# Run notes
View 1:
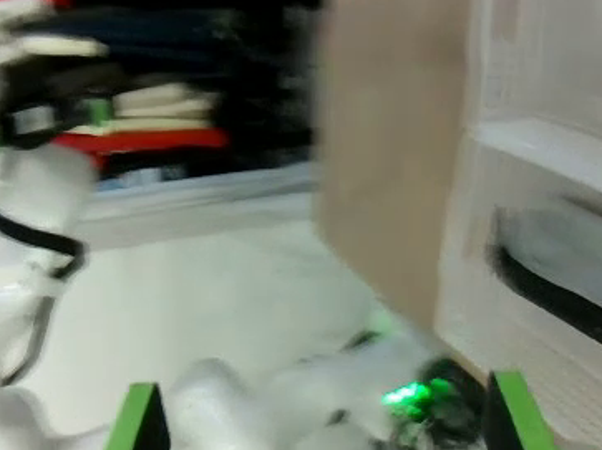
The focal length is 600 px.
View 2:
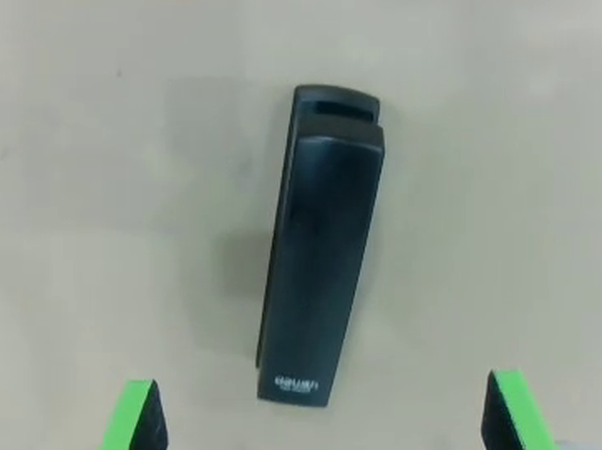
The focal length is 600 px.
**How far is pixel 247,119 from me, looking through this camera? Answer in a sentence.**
It's 22.6 centimetres away.

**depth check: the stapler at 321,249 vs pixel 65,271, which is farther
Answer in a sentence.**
It would be pixel 65,271.

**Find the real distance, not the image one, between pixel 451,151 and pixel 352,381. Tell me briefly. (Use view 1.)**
Estimated: 43.7 centimetres.

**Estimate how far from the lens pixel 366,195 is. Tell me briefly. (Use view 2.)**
Maybe 18.0 centimetres.

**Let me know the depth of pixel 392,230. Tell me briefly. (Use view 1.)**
Roughly 78.6 centimetres from the viewpoint.

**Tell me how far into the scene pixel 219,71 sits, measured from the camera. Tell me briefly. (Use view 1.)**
Approximately 189.3 centimetres.

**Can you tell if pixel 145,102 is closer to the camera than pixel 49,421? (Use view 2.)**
Yes.

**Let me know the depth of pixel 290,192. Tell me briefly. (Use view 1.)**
About 227.5 centimetres.

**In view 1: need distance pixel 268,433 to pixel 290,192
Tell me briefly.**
Close to 150.8 centimetres.

